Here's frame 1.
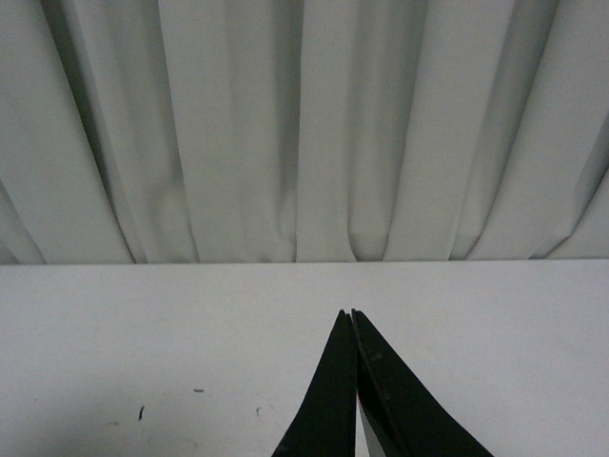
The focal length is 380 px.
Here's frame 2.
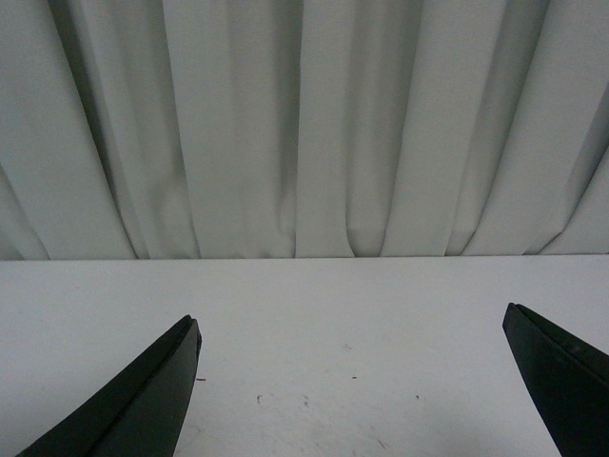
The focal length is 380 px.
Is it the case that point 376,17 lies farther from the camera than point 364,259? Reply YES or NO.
NO
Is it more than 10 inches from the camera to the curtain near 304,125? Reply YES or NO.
YES
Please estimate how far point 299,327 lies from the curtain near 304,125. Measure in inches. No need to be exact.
approximately 10 inches
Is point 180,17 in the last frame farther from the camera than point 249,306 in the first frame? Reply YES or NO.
NO
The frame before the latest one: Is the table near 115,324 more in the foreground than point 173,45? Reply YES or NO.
NO
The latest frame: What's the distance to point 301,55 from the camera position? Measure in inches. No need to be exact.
approximately 15 inches
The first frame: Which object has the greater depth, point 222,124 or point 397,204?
point 397,204
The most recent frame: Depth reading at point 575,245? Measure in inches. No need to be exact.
approximately 22 inches
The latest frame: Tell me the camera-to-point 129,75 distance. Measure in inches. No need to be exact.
approximately 16 inches
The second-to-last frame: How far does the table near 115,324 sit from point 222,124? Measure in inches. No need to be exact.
approximately 11 inches
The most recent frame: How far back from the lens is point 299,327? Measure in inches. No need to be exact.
approximately 18 inches
